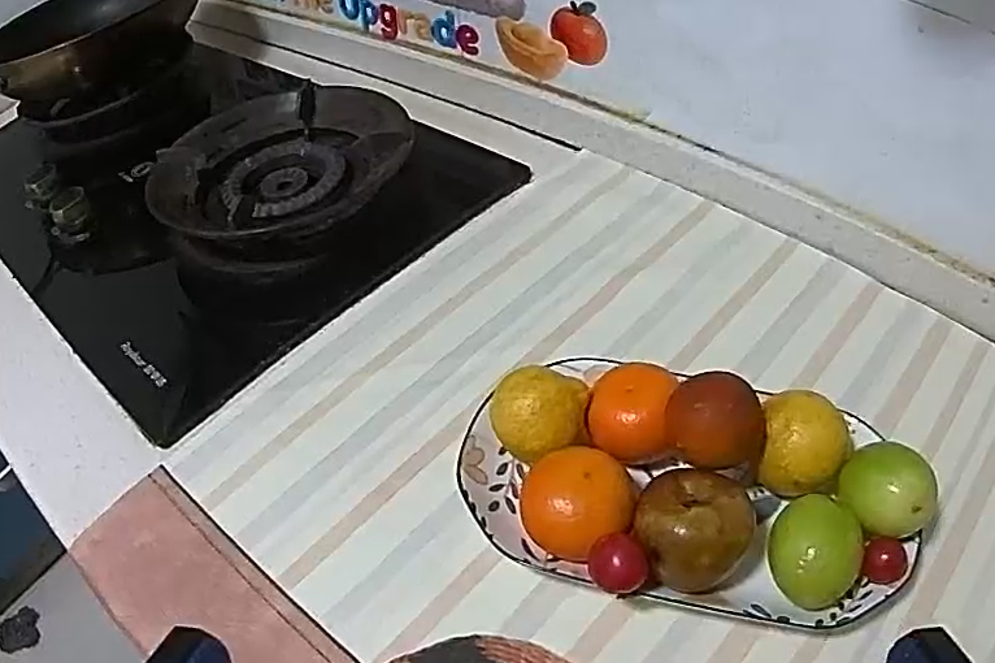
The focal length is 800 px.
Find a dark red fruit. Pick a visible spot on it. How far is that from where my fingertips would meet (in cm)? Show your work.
Where the fingertips would meet: pixel (552, 607), depth ≈ 13.1 cm
Dark red fruit: pixel (716, 419), depth ≈ 41.8 cm
Ahead = object depth − fingertip depth = 41.8 − 13.1 = 28.7 cm
Right of the fingertips ≈ 8.7 cm
Down from the fingertips ≈ -2.5 cm
Total distance = √(ahead² + right² + down²) = √(28.7² + 8.7² + (-2.5)²) = 30.1 cm
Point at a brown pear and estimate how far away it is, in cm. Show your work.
Position in the image: (695, 528)
Edges: (668, 472), (725, 583)
Apparent size = √((725 − 668)² + (583 − 472)²) = 125 px
True size ≈ 6.6 cm
Distance = focal length × true size ÷ apparent size = 800 × 6.6 ÷ 125 = 42.2 cm
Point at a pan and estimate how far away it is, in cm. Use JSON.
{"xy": [79, 42], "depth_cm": 66.4}
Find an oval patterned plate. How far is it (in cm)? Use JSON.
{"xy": [485, 518], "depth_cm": 44.6}
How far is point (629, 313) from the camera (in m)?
0.59
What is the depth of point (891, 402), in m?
0.53
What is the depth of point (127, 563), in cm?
45.3
